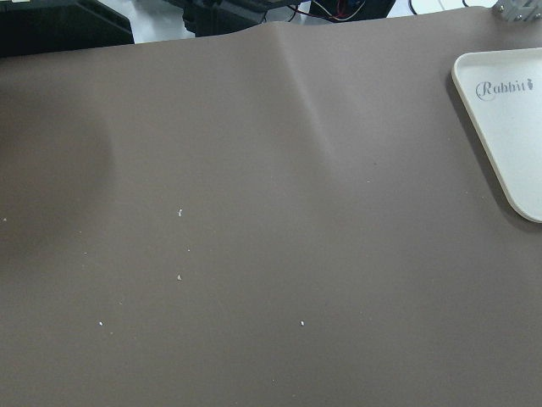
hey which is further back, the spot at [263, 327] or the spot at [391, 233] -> spot at [391, 233]
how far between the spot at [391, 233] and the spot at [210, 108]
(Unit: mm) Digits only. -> 223
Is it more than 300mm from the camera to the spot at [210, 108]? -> yes
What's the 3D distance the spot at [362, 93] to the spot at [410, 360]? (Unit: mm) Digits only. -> 281
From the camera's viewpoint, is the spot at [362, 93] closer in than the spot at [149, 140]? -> no
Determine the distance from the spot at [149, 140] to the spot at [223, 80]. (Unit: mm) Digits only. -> 104
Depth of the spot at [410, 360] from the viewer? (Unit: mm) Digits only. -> 343
